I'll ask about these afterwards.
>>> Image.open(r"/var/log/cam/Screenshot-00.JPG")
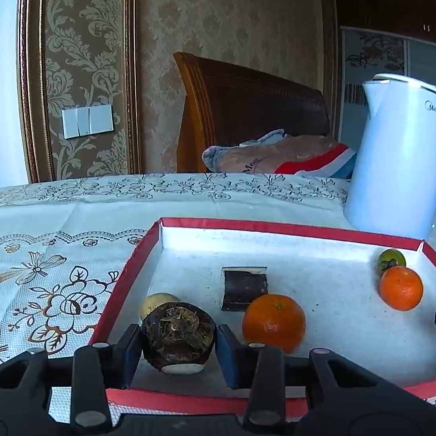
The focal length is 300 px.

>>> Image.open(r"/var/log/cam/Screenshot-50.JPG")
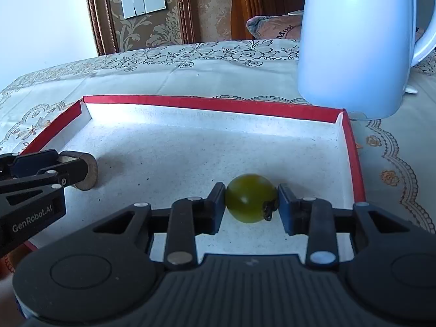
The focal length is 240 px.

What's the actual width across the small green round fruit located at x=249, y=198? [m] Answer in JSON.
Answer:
{"value_m": 0.024}
